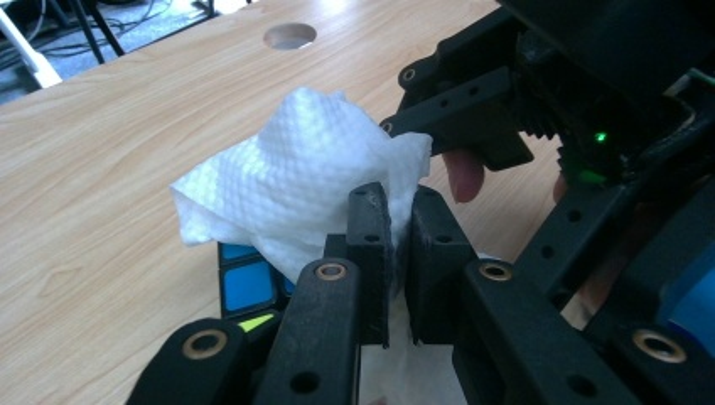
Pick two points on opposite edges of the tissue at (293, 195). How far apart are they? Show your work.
Real size ≈ 5.0 cm
Edges: (270, 262), (328, 95)
Size in the image = √((328 - 270)² + (262 - 95)²) = 177 px
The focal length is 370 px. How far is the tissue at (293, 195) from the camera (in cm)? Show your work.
Depth = focal length · real size / size in the image = 370 · 5.0 / 177 = 10.5 cm
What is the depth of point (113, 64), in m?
0.316
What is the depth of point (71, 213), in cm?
21.7
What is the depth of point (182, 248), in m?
0.200
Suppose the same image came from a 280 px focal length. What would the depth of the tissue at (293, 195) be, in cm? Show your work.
Depth = focal length · real size / size in the image = 280 · 5.0 / 177 = 7.9 cm
